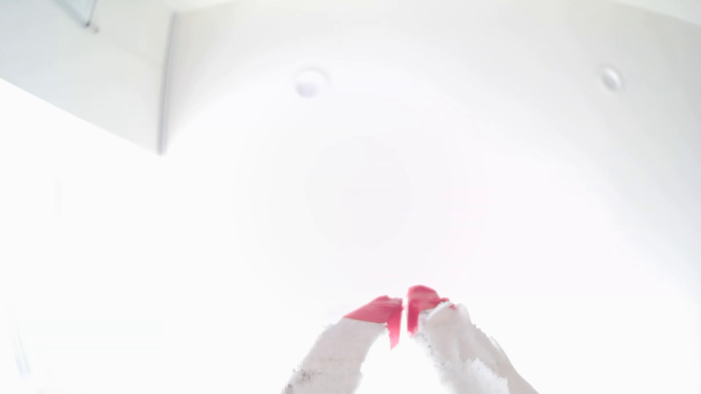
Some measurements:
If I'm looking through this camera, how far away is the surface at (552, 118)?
Roughly 670 millimetres
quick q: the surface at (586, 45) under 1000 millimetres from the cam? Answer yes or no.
Yes
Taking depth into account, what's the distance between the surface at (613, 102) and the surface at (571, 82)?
Roughly 88 millimetres
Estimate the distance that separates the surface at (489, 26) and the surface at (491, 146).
Roughly 211 millimetres
